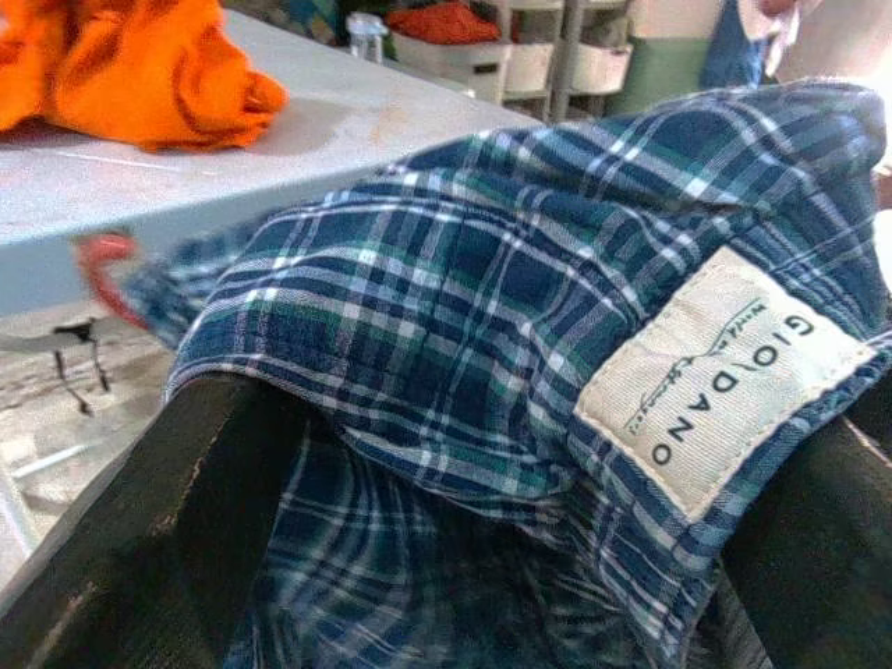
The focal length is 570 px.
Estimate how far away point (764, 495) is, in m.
0.067
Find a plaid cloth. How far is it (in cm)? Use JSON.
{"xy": [441, 303], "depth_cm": 9.2}
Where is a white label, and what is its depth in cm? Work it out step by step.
Position in the image: (735, 354)
Endpoints: (635, 462), (798, 300)
Span in the image = sqrt((798 - 635)**2 + (462 - 300)**2) = 230 px
Real span ~ 3.0 cm
Depth = focal length * real span / span in the image = 570 * 3.0 / 230 = 7.4 cm
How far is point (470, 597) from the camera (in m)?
0.103
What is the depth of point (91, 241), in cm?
33.2
